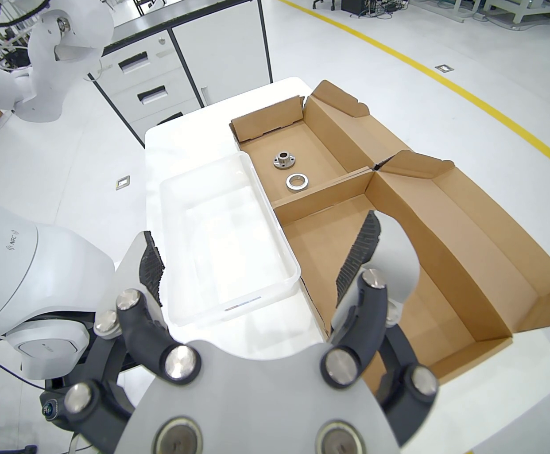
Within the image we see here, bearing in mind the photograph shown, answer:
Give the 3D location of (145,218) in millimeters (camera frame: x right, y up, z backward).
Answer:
(-865, 56, -1355)

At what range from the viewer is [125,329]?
6.8cm

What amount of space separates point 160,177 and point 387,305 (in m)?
0.654

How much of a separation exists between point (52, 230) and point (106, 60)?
2.516 feet

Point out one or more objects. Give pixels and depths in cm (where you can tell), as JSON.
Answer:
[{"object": "cardboard box", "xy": [319, 205], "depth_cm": 43.6}, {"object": "clear plastic bin", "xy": [274, 224]}, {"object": "flanged hub", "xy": [283, 162], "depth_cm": 52.6}, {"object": "cabinet", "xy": [160, 91], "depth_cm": 89.2}, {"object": "small ring", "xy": [296, 180]}]

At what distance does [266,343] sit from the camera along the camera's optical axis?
0.348 m

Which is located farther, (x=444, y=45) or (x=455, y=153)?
(x=444, y=45)

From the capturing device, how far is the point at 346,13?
9.186 feet

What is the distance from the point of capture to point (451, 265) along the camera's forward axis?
0.315 m

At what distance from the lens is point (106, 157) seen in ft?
5.890

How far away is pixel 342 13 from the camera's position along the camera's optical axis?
2813 mm

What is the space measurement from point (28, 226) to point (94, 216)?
1396 millimetres

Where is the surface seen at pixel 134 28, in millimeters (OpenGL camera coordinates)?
(-563, 799, -748)

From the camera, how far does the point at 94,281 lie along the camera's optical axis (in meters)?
0.425

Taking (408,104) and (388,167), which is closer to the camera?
(388,167)

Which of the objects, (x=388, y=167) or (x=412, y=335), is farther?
(x=388, y=167)

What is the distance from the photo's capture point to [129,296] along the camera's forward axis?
76 millimetres

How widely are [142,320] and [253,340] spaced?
322 mm
